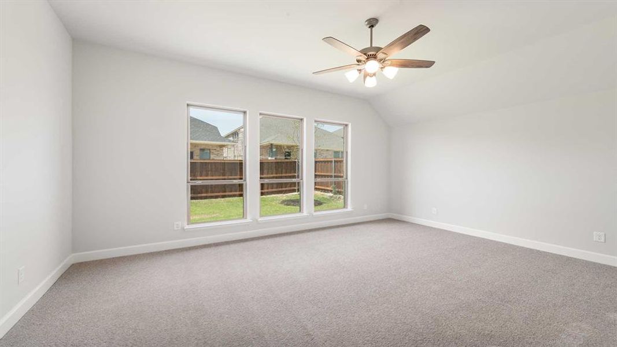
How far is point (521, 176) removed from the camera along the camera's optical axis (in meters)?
4.25

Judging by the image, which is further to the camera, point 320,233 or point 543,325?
point 320,233

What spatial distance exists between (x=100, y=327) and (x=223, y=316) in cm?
89

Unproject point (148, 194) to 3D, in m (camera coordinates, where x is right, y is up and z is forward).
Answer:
(-2.26, -0.30, 3.74)

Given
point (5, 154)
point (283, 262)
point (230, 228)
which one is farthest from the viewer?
point (230, 228)

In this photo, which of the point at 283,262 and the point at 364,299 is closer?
the point at 364,299

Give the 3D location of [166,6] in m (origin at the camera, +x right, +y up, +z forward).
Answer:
(-1.41, 1.66, 2.63)

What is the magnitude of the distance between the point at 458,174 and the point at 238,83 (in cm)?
441

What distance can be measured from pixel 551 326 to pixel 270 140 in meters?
4.24

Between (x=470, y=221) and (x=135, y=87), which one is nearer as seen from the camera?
(x=135, y=87)

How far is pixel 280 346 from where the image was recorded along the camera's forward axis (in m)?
1.78

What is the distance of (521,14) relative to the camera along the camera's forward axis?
2.64 meters

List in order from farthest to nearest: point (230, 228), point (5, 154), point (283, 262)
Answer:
point (230, 228)
point (283, 262)
point (5, 154)

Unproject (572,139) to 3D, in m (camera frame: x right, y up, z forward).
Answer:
(3.70, 0.47, 3.72)

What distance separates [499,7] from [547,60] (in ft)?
4.93

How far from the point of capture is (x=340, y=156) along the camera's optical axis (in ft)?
19.2

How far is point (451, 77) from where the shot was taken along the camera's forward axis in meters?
4.36

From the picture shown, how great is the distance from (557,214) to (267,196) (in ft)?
14.8

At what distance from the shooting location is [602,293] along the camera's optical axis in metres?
2.57

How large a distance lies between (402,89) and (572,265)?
3.64m

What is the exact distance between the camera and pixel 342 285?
2.72 metres

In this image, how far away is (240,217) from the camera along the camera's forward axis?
4.58 m

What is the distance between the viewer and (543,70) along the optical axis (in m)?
3.54
